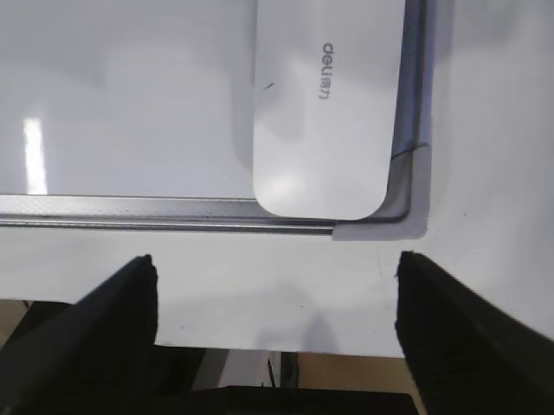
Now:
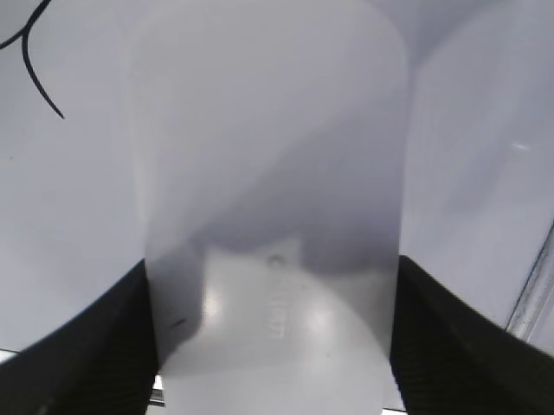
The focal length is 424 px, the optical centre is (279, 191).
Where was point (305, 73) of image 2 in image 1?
out of view
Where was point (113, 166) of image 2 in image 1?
out of view
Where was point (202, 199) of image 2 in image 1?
out of view
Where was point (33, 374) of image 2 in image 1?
on the gripper
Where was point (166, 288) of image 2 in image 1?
moved
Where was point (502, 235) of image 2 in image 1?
out of view
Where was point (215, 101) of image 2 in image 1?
out of view
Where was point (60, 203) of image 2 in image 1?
out of view
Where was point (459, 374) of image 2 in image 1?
on the gripper
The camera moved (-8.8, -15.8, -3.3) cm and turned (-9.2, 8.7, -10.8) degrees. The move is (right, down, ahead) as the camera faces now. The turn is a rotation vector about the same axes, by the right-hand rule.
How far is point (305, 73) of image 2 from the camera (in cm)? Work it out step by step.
In image 1: out of view, so can't triangulate
Depth by eye ≈ 9.2 cm
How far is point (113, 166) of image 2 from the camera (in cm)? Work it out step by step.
In image 1: out of view, so can't triangulate
Depth by eye ≈ 20.1 cm
